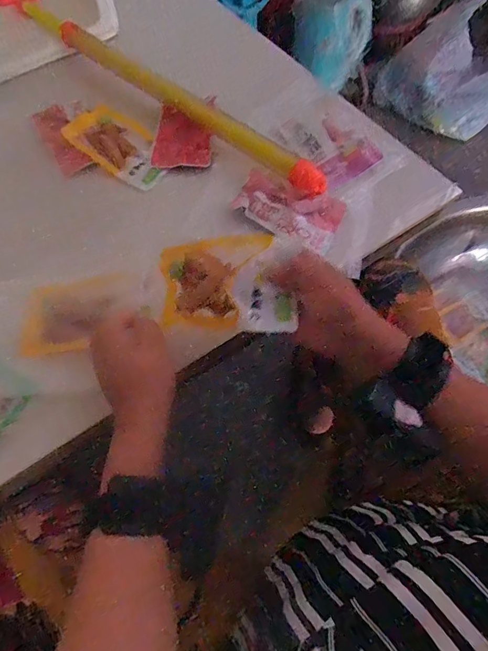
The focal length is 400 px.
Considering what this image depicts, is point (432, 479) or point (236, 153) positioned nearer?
point (432, 479)

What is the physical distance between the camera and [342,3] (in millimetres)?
909

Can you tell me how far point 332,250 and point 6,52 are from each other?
521 mm

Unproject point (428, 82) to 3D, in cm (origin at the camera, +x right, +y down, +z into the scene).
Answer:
(46.0, -60.5, 99.2)

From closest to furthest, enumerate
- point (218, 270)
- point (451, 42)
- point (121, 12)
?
point (218, 270) < point (121, 12) < point (451, 42)

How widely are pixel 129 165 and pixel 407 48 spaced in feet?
3.083

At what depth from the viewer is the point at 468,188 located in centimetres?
112.0

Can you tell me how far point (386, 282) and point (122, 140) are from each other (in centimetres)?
36.2

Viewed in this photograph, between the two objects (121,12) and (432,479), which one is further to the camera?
(121,12)

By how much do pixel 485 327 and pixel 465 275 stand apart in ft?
0.397

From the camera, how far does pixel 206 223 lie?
44.1 centimetres

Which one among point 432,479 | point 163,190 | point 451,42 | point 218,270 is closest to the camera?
point 432,479

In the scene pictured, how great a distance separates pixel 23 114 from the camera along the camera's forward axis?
22.55 inches

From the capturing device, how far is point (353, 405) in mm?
289

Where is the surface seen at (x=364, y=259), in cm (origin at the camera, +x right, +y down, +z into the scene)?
(12.8, -7.1, 42.4)

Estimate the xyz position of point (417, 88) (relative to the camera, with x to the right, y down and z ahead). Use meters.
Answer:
(0.445, -0.605, 1.018)

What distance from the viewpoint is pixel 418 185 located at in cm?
44.0

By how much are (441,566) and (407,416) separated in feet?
0.327

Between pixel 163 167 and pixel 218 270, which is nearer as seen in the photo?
pixel 218 270

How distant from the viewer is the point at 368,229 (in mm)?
439

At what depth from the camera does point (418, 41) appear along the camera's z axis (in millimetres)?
1008

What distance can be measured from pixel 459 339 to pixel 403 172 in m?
0.478

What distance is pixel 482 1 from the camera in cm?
98.2
